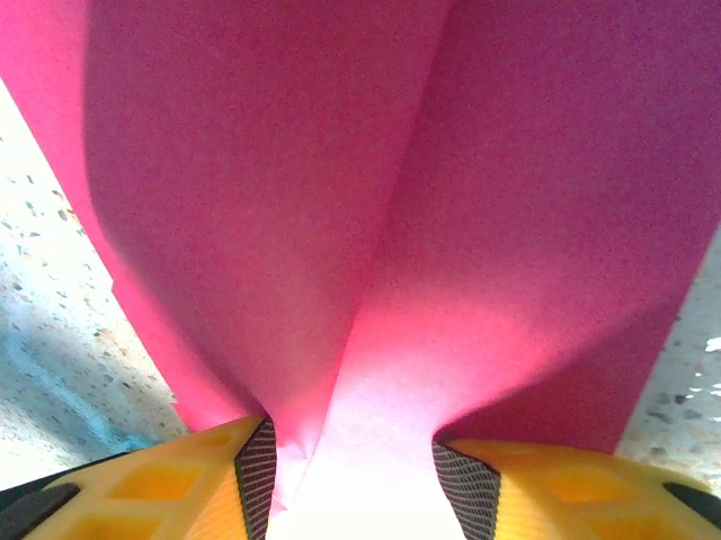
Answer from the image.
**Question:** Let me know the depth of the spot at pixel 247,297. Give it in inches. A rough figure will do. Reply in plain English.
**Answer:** The spot at pixel 247,297 appears at a camera distance of 3 inches.

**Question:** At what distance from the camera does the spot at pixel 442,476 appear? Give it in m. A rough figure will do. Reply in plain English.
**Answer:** The distance between the lens and the spot at pixel 442,476 is 0.09 metres.

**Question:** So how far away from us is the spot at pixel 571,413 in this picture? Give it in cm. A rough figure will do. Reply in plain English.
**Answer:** The spot at pixel 571,413 sits 7 centimetres from the camera.

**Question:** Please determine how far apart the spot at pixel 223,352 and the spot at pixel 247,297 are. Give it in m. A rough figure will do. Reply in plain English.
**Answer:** The actual distance between the spot at pixel 223,352 and the spot at pixel 247,297 is close to 0.02 metres.

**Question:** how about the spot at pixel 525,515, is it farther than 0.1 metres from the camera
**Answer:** no

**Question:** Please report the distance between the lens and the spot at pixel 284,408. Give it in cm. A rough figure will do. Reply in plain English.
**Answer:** Relative to the camera, the spot at pixel 284,408 sits at a depth of 10 centimetres.

